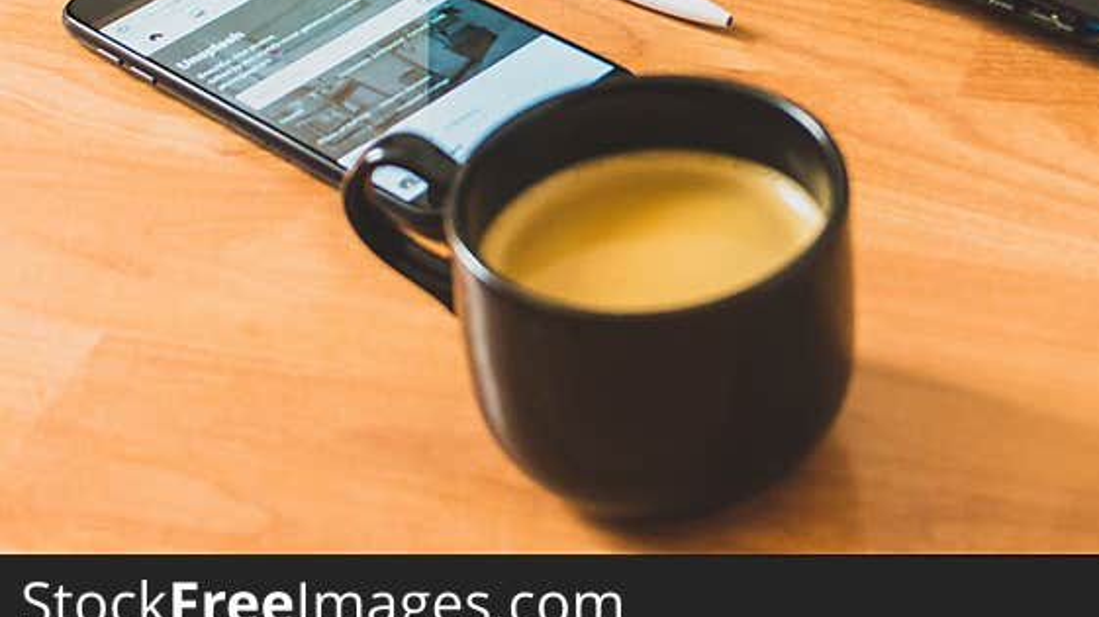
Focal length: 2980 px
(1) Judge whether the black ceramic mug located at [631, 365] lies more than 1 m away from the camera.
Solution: No.
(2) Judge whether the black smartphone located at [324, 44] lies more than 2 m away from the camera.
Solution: No.
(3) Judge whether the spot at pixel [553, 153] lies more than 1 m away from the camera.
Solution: No.
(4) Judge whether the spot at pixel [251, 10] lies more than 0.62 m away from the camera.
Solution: Yes.
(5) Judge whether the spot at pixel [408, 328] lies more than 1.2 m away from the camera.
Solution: No.
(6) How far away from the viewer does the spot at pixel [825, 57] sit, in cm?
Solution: 93
